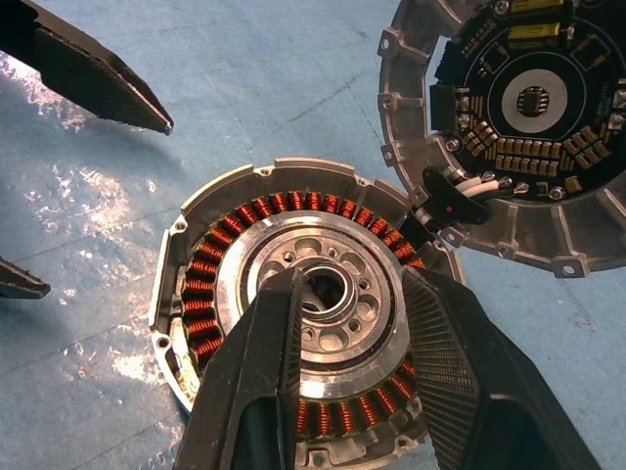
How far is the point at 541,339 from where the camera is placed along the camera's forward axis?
161mm

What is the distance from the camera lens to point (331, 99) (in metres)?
0.213

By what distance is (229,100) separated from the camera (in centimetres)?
19.6

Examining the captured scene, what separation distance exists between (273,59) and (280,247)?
0.146 m

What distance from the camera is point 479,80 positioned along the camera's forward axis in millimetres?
104

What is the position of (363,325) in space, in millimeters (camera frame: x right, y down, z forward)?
(16, 26, 112)

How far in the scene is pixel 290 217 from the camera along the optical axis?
125mm

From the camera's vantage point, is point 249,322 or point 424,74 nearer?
point 249,322

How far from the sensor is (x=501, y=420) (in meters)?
0.058

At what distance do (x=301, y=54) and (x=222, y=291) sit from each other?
17.3 cm

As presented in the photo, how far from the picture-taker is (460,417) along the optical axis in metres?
0.064

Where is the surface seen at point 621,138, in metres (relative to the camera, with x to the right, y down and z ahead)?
(0.072, -0.023, 0.088)

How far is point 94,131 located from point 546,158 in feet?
0.567

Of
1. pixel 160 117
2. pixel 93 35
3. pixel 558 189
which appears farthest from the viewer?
pixel 93 35

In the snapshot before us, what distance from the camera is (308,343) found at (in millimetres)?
110

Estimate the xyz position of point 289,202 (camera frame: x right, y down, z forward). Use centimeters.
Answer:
(-0.7, -1.2, 13.3)

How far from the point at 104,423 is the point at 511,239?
13.2 cm

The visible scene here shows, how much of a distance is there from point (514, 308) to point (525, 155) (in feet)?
0.289

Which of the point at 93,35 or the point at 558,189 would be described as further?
the point at 93,35

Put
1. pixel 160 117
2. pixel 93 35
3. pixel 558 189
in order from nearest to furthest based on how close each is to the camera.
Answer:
pixel 558 189 < pixel 160 117 < pixel 93 35

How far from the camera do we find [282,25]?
0.239 metres
